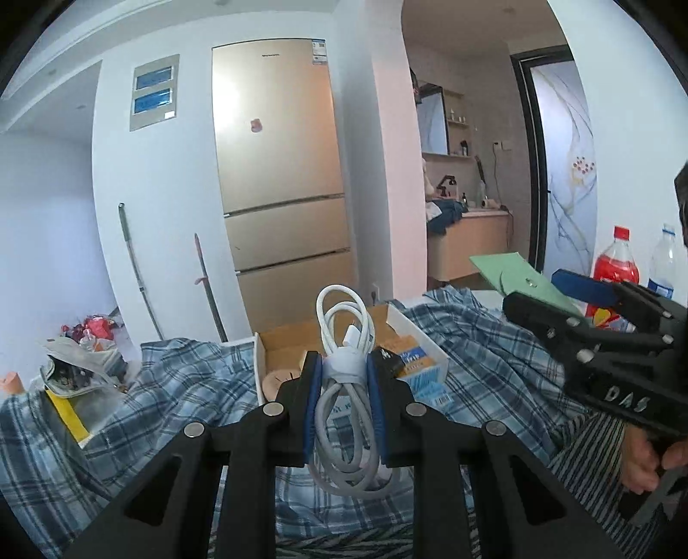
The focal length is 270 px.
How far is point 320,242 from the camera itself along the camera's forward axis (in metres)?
1.13

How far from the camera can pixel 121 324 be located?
2.31 meters

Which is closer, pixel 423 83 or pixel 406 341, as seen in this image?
pixel 406 341

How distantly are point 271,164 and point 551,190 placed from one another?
6.163 ft

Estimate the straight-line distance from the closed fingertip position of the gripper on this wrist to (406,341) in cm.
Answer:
28.0

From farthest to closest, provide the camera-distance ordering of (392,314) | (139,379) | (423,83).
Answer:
(423,83) → (392,314) → (139,379)

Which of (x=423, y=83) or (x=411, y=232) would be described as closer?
(x=411, y=232)

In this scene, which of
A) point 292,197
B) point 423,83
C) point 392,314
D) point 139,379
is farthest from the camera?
point 423,83

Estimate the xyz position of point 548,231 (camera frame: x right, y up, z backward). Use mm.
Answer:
(1536, 437, -1516)

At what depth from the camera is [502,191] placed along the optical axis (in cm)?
174.5

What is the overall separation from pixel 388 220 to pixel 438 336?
0.99 meters

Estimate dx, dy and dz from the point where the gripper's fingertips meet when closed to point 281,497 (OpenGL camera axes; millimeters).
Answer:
(-56, -153, -49)

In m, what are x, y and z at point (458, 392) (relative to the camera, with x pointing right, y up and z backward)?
(0.148, -0.132, -0.301)

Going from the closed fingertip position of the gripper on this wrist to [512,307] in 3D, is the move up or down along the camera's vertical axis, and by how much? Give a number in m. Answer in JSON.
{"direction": "up", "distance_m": 0.025}

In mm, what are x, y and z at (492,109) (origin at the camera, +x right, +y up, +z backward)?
(1212, 1473, -1521)

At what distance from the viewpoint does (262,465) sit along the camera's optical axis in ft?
0.17

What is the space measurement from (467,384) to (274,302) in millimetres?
955

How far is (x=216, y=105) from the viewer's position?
78.4 cm

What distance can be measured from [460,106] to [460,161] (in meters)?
0.50

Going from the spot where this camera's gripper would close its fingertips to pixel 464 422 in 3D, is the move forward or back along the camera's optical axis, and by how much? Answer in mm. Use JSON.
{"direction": "forward", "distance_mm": 123}

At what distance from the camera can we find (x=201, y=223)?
1.35 m

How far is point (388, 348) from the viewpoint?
383mm

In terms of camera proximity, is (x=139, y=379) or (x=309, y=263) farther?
(x=309, y=263)

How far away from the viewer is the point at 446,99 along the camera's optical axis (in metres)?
1.59

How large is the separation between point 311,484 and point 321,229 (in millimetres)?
1015

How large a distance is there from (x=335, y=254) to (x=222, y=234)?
743 mm

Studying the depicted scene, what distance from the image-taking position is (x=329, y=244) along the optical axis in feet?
3.75
